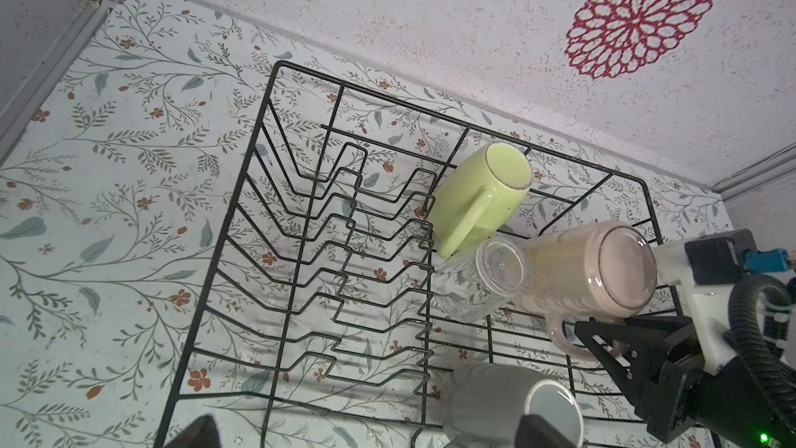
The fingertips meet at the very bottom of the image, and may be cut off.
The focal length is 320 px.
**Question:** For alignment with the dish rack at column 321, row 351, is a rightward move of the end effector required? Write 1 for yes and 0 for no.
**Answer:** 0

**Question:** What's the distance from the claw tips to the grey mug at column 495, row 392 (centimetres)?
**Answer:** 19.6 cm

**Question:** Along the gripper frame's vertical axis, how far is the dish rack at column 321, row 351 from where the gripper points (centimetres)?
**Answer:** Down by 14.1 cm

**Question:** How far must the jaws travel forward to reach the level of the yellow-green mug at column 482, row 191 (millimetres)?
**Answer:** 239 mm

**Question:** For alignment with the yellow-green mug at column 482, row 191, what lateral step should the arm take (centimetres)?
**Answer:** Right by 10.3 cm

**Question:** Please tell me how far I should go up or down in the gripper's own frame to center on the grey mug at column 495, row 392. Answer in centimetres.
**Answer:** Down by 12.3 cm

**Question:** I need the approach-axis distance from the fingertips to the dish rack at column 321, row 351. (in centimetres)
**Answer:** 18.4 cm

